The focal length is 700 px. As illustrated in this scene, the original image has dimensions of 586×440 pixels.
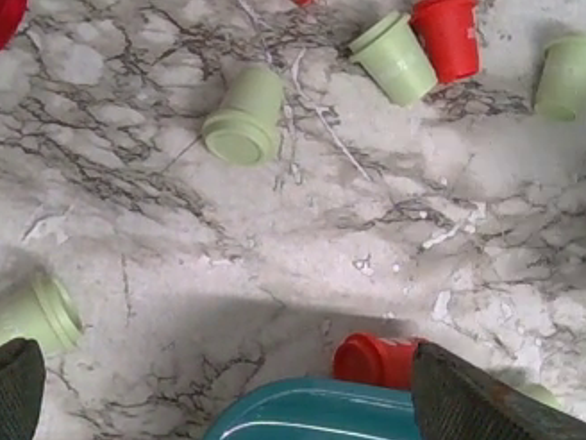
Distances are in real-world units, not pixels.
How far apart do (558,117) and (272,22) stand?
0.17m

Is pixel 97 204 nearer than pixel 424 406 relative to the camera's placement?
No

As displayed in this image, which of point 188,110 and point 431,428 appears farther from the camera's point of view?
point 188,110

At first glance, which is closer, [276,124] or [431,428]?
[431,428]

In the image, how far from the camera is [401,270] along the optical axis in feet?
1.21

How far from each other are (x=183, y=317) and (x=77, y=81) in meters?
0.12

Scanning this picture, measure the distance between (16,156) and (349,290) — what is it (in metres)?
0.17

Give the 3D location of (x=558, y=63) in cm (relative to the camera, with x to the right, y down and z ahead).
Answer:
(14.6, -8.6, 40.7)

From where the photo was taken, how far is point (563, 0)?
44.9 centimetres

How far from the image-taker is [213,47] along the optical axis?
0.36m

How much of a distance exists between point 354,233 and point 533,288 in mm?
108

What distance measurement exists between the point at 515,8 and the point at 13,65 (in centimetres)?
29.0

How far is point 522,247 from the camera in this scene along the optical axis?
1.301 feet

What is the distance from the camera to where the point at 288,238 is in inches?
13.87

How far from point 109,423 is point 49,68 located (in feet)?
0.56

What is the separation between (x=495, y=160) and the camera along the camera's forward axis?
0.41 metres

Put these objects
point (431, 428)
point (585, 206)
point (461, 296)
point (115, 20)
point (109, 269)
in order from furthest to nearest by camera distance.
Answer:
1. point (585, 206)
2. point (461, 296)
3. point (115, 20)
4. point (109, 269)
5. point (431, 428)

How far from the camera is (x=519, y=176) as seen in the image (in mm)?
407

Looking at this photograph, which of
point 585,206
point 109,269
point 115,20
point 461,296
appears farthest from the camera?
point 585,206

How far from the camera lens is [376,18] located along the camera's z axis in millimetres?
402

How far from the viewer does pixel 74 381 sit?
0.990ft

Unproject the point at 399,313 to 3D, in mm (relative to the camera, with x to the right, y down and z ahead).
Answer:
(54, 48, 362)

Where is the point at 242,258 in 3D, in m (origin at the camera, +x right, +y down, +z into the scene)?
(-0.025, 0.019, 0.342)
